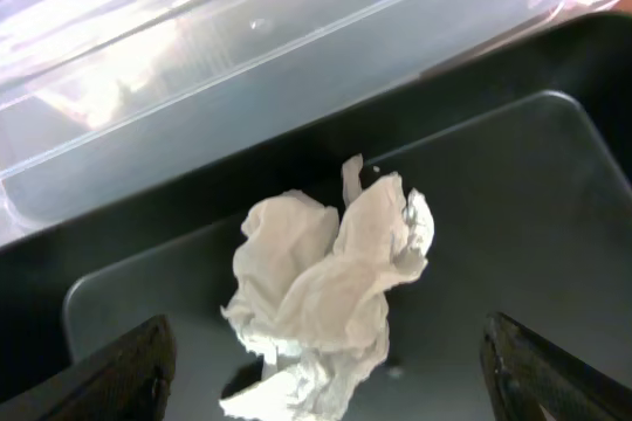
Input: Determine whether the gripper is lined up with the white tissue to a tolerance of 3 cm. (yes/no)
Output: yes
Input: How far would the fingers have to move in a straight line to touch the black tray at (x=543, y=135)? Round it.
Output: About 14 cm.
Input: Tell me how much farther the gripper must advance to line up with the white tissue. Round it.
Output: Around 3 cm forward.
